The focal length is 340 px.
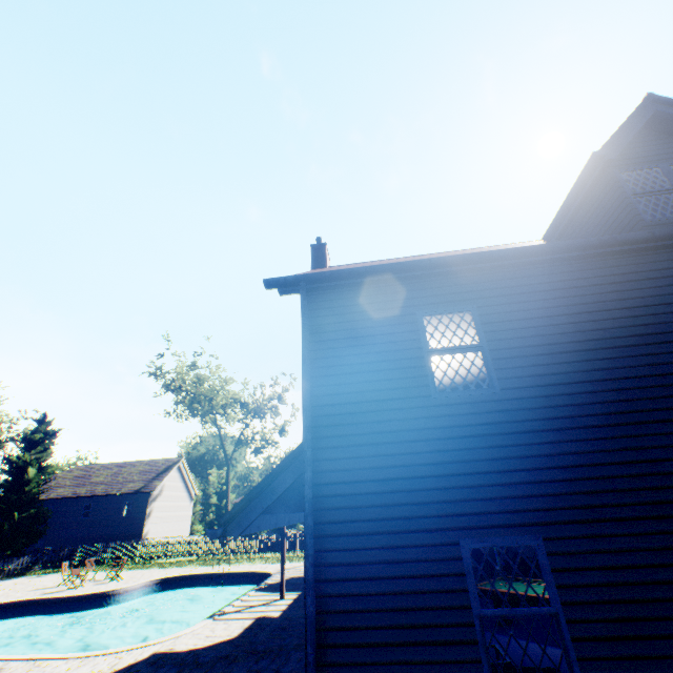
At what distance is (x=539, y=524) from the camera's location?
4402 millimetres

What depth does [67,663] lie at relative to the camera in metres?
8.25

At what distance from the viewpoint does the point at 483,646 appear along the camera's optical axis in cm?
394

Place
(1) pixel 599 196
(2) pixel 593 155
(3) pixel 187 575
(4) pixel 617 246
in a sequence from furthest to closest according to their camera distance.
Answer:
(3) pixel 187 575
(1) pixel 599 196
(2) pixel 593 155
(4) pixel 617 246

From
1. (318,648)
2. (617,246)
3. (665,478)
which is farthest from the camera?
(617,246)

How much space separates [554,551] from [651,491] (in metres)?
1.53

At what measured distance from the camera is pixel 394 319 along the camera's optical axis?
19.7 feet

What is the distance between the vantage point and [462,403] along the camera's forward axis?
17.1ft

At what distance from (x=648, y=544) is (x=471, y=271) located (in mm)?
4486

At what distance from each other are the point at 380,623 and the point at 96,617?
1949 cm

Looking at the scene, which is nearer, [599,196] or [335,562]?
[335,562]

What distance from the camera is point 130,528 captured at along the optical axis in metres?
37.9

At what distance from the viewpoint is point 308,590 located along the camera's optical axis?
4.30 meters

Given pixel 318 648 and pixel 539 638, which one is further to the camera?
pixel 539 638

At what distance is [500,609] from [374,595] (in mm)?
1505

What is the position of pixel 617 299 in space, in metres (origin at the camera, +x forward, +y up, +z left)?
(5.64, 0.63, -4.72)

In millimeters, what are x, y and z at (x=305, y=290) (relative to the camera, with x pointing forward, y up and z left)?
(6145, 835, 566)

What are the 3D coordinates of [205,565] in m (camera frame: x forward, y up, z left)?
(23.08, -15.69, 8.98)

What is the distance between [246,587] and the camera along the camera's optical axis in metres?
19.3

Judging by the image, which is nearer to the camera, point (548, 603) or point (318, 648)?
point (318, 648)

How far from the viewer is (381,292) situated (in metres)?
6.29

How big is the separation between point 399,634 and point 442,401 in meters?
3.00

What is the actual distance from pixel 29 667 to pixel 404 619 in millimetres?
10227
